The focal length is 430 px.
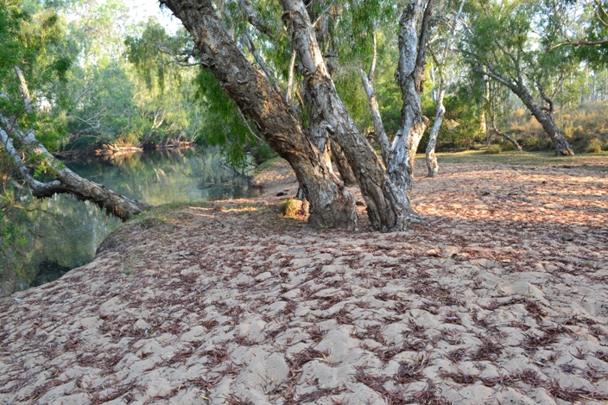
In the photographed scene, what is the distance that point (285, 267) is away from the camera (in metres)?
5.01

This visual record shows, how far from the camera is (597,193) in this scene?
8141 millimetres

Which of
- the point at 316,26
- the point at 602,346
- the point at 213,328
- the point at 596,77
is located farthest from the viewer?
the point at 596,77

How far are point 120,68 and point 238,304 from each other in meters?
48.5

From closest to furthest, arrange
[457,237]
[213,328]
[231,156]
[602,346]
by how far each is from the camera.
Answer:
[602,346]
[213,328]
[457,237]
[231,156]

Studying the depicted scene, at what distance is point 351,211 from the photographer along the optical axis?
23.5 ft

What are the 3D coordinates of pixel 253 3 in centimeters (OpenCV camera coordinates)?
(-116, -459, 979)

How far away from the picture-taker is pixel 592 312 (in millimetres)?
3256

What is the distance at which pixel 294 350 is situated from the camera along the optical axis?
3.13 meters

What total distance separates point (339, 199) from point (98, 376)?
463cm

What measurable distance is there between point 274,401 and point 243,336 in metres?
0.94

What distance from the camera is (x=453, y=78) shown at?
46.5 metres

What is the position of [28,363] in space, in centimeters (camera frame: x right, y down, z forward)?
(-246, 145, 382)

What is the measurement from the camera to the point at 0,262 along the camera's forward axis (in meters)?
7.96

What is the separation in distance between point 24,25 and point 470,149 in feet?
69.3

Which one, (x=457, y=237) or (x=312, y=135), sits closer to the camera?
(x=457, y=237)

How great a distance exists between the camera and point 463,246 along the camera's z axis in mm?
5059

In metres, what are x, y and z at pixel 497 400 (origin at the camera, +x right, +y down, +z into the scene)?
(1.08, 1.10, 2.38)

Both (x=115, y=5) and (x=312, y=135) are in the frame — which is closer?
(x=312, y=135)

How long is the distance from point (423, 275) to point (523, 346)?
1.39 m

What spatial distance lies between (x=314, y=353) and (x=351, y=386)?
0.47 metres

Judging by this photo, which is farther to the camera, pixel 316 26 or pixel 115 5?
pixel 115 5

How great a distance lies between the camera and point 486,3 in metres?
19.7
